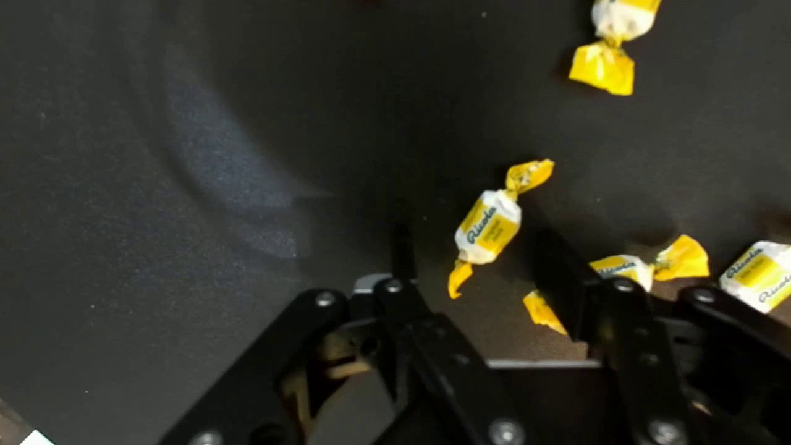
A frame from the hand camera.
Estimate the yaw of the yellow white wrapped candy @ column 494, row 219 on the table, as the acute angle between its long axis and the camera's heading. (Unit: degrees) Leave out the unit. 31
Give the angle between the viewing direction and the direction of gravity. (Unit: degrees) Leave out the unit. 19
